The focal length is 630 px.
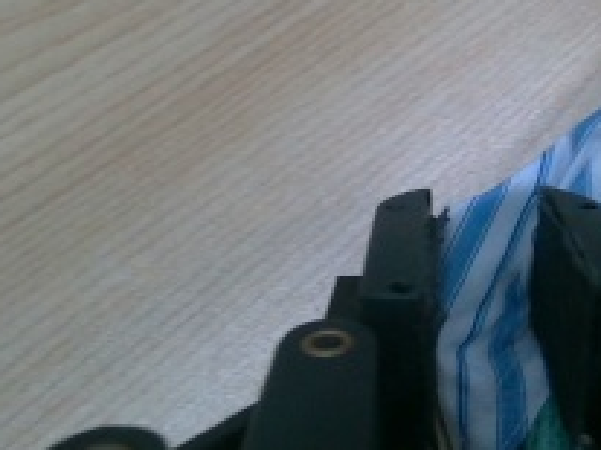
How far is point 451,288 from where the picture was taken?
0.293 ft

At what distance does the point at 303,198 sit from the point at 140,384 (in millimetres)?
41

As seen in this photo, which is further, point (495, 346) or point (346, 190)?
point (346, 190)

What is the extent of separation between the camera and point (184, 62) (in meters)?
0.127

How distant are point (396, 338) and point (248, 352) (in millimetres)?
44

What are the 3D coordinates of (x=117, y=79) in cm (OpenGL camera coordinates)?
(-3.4, 2.8, -12.8)

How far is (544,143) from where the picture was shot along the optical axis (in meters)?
0.114

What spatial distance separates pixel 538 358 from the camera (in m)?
0.084

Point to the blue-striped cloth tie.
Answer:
(489, 326)

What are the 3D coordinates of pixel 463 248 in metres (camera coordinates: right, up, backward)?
(0.024, -0.003, -0.090)

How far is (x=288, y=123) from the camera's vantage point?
12.2cm

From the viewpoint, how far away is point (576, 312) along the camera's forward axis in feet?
0.233

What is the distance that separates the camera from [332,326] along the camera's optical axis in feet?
0.238

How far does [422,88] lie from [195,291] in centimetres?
5.6

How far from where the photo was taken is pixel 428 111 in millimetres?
119

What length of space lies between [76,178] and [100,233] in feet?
0.038

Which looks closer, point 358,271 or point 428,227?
point 428,227
